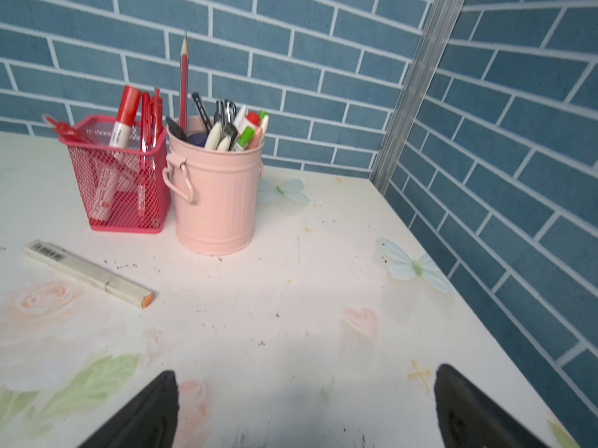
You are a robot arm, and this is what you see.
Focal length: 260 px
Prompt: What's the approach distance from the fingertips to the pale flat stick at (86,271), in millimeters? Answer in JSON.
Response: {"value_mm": 133}

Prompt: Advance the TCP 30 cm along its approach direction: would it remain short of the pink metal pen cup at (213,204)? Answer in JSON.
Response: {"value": false}

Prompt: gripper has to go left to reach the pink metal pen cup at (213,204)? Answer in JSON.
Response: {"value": true}

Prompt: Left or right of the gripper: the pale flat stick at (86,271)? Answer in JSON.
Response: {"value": "left"}

